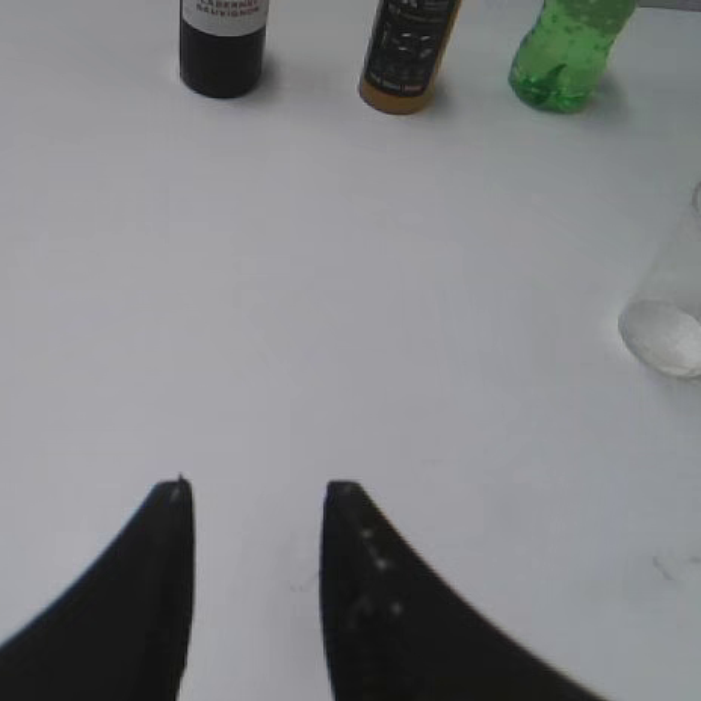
Does the end effector need a leftward or rightward shift to align with the cup at <682, 286>?
1: left
2: right
2
how far ahead of the gripper tips is the cup at <682, 286> along its axis
1: 53.4 centimetres
2: 103.9 centimetres
3: 27.5 centimetres
3
